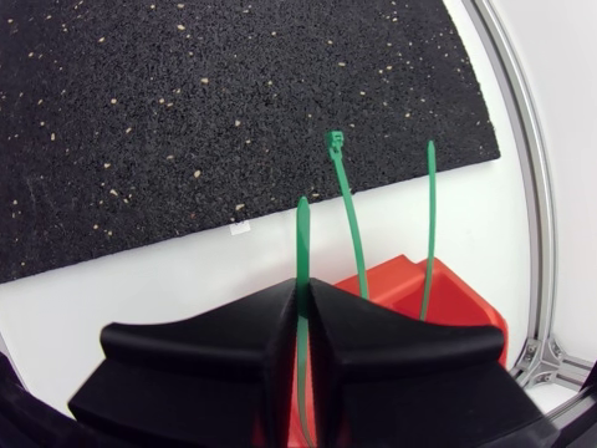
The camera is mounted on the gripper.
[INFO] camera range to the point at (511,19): 256mm
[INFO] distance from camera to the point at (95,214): 164mm
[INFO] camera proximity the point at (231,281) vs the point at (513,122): The point at (231,281)
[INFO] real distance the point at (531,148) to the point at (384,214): 276mm
